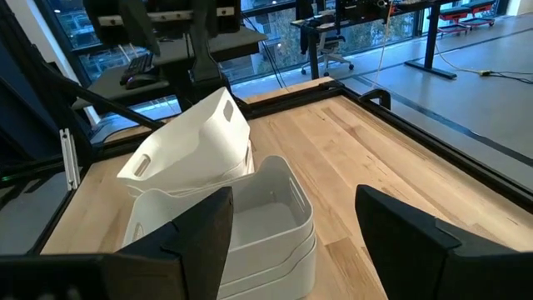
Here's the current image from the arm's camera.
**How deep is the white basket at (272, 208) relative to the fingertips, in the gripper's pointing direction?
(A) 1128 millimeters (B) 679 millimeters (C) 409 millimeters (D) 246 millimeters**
(D)

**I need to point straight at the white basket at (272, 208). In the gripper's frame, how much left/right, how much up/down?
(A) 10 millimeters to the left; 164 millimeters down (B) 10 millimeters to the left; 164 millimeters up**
(A)

